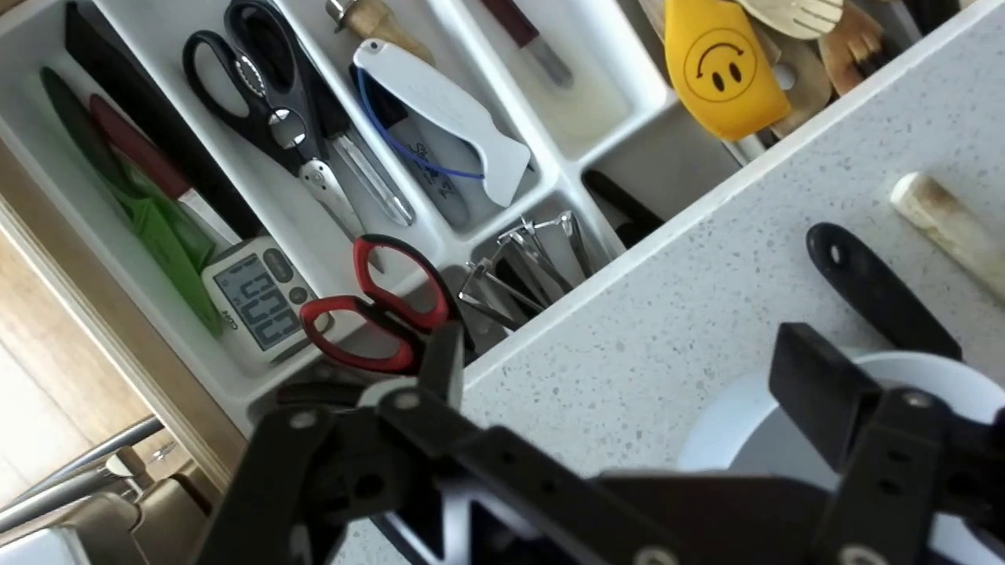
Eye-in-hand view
(1) How wide is the timer at 254,299 from the gripper's point of view? (Unit: centimetres) Round it.
Solution: roughly 6 cm
(2) Tell me the actual length of the timer at 254,299. (Unit: centimetres) Round it.
Solution: roughly 9 cm
(3) What is the true 3D distance from the timer at 254,299 to the smiling yellow utensil at 718,71? (Unit: centimetres) Round it.
Solution: roughly 36 cm
